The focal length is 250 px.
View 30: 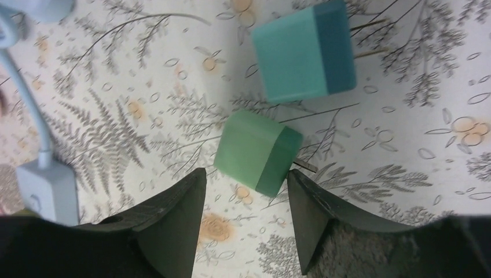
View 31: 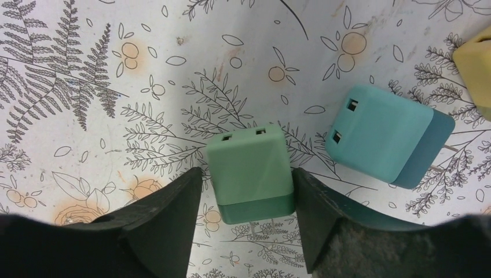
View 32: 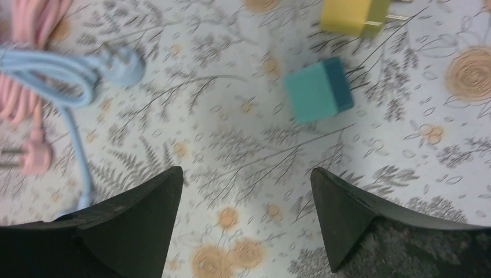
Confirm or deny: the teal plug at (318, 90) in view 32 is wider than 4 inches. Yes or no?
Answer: No.
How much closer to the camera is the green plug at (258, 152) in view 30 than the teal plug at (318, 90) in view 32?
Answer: 1.5 inches.
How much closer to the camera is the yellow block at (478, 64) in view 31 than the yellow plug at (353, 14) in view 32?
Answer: 2.5 inches.
